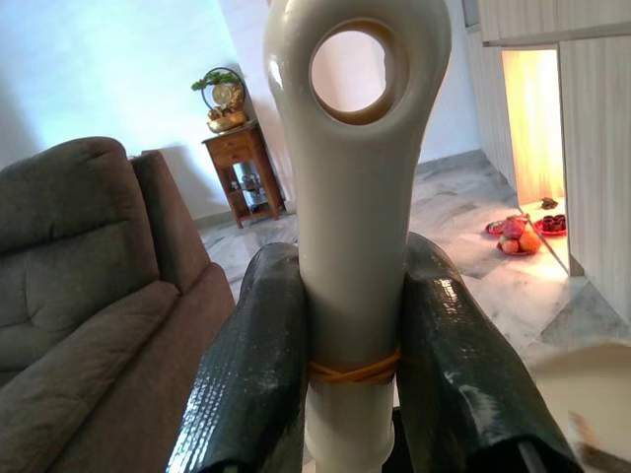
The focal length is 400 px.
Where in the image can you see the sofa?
(90, 286)

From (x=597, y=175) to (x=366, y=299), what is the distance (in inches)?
50.15

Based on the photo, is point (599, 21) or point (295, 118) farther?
point (599, 21)

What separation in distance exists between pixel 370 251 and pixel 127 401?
0.969m

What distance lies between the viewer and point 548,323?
1.253 meters

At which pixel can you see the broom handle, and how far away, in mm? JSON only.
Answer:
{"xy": [351, 196], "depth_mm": 64}

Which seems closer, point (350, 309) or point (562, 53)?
point (350, 309)

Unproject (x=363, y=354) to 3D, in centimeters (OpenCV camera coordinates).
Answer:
(0.9, 2.3, 7.8)

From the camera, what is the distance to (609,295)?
115.0cm

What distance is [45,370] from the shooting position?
2.814 ft

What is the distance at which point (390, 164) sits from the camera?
6.3 centimetres

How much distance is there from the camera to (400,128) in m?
0.062

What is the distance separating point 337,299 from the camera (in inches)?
2.85

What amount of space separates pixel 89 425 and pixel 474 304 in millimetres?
982

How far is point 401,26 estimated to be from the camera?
60 millimetres

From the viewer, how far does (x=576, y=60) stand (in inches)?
43.08

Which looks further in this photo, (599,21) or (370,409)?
(599,21)

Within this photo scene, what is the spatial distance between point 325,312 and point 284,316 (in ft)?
0.040

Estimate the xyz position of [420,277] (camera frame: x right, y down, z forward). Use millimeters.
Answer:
(20, 8, 76)
